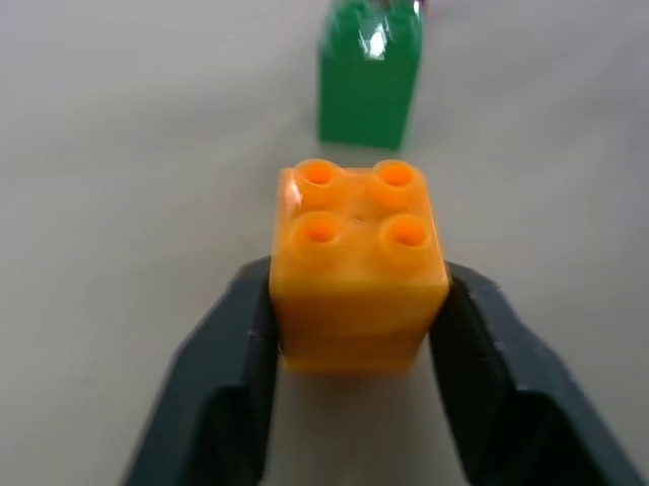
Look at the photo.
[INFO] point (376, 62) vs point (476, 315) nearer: Point (476, 315).
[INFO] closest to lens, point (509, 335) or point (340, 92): Point (509, 335).
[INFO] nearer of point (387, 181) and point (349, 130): Point (387, 181).
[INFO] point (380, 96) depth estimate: 0.142 metres.
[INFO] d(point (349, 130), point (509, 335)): 0.109 metres.
